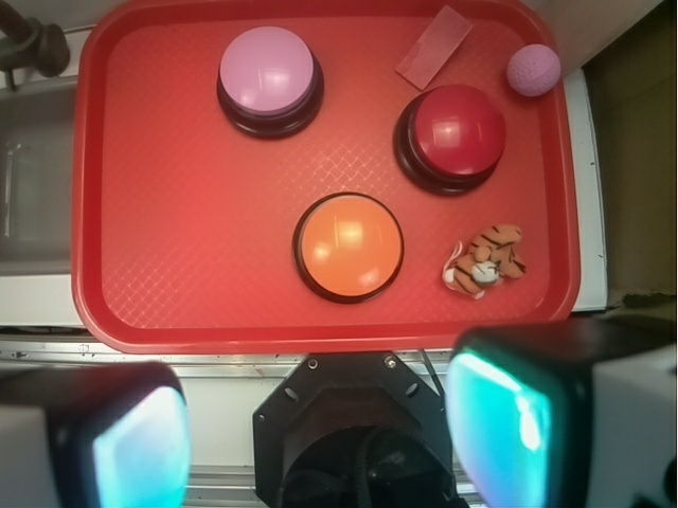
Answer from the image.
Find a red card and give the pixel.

(434, 48)

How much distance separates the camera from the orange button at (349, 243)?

About 26 cm from the camera.

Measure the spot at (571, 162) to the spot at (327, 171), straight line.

Roughly 21 cm.

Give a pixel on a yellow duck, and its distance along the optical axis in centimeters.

I can't see the yellow duck here.

